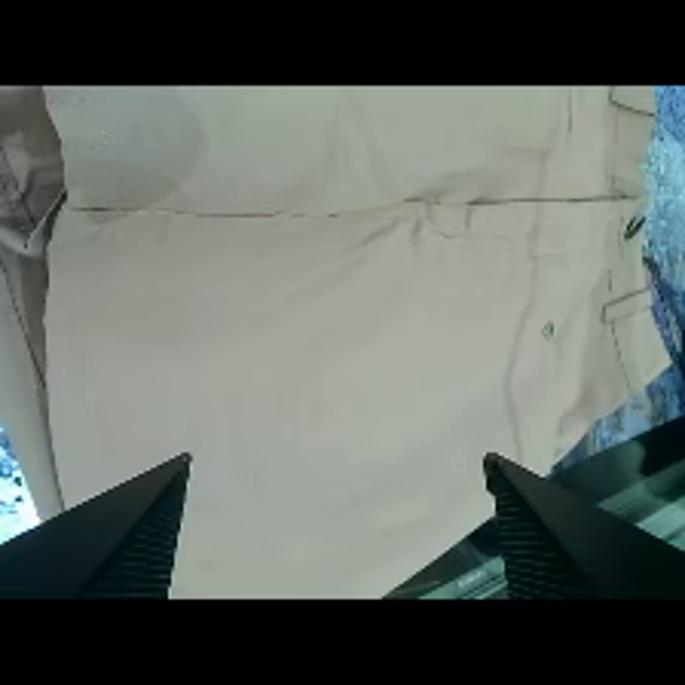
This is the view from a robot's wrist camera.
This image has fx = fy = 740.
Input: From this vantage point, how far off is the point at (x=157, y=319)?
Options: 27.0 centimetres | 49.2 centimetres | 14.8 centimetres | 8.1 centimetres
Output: 27.0 centimetres
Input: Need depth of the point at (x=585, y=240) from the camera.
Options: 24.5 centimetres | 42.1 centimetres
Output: 42.1 centimetres
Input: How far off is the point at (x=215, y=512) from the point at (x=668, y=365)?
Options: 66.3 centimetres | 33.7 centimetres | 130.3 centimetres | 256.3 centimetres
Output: 33.7 centimetres
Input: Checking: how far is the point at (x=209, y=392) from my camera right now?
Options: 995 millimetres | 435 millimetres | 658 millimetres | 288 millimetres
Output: 288 millimetres
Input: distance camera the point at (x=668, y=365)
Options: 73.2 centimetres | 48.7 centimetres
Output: 48.7 centimetres
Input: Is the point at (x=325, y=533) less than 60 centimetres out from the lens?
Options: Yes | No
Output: Yes
